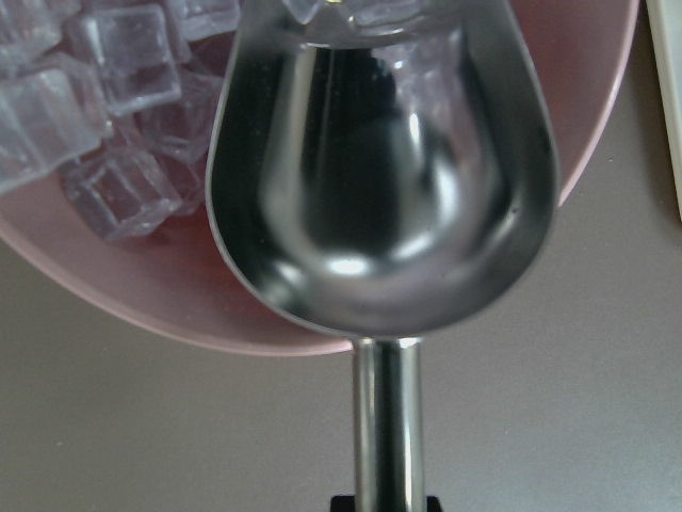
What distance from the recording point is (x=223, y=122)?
0.482ft

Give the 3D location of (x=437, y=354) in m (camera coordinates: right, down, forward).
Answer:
(0.051, 0.054, 0.266)

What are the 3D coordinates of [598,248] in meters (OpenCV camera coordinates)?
(0.142, -0.004, 0.273)

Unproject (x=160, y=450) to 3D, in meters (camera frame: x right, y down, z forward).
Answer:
(-0.090, 0.097, 0.243)

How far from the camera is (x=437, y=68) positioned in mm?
158

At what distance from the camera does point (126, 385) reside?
0.763 feet

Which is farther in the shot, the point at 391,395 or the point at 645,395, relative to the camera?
the point at 645,395

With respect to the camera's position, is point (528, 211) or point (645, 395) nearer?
point (528, 211)

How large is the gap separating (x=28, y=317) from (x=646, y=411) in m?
0.35

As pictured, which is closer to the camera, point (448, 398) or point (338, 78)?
point (338, 78)

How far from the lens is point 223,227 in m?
0.14

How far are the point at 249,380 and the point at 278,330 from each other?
0.304 ft

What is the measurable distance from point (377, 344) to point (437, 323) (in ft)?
0.08

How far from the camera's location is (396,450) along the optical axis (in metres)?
0.10

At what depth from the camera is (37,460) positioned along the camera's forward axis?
231 millimetres

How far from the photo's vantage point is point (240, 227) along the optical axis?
0.467ft

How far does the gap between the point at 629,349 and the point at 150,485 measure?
27.7 cm

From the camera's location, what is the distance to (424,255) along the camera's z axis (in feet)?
0.47

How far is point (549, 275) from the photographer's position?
0.27 m

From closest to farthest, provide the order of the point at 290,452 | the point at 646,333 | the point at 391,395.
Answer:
the point at 391,395, the point at 290,452, the point at 646,333

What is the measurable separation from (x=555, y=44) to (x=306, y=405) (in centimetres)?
19.9

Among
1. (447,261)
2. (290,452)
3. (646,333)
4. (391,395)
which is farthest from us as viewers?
(646,333)

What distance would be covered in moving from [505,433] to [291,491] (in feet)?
0.41
